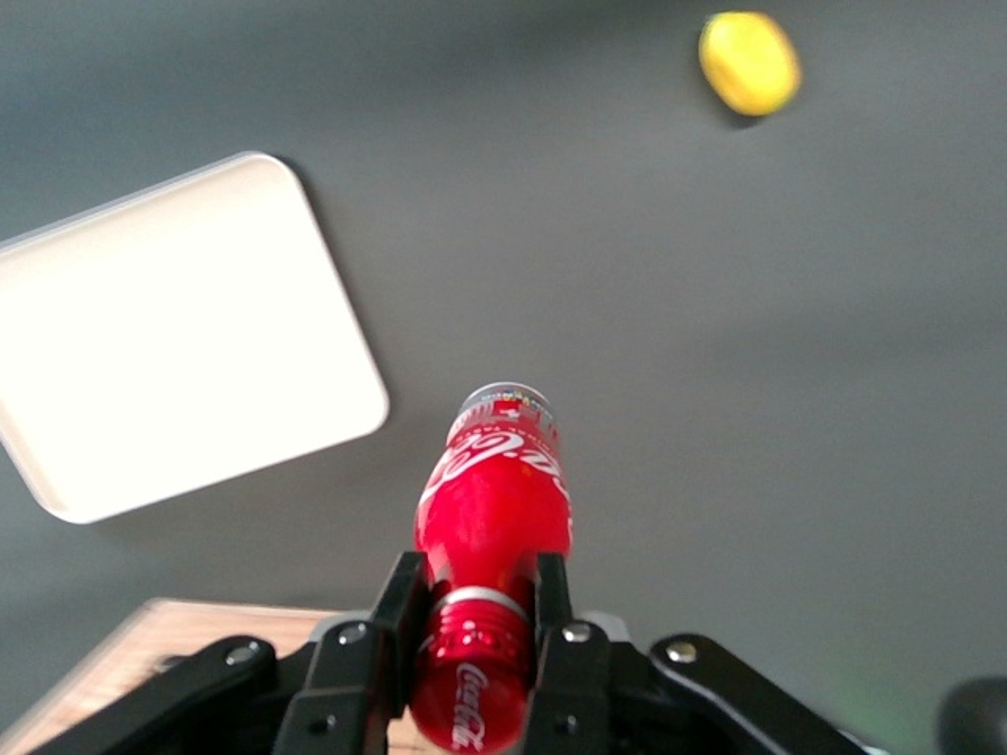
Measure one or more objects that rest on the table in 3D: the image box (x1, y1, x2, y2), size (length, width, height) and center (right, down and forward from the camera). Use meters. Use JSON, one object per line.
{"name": "yellow lemon", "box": [699, 11, 801, 116], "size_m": [0.086, 0.060, 0.030], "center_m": [0.192, -0.247, 0.471]}

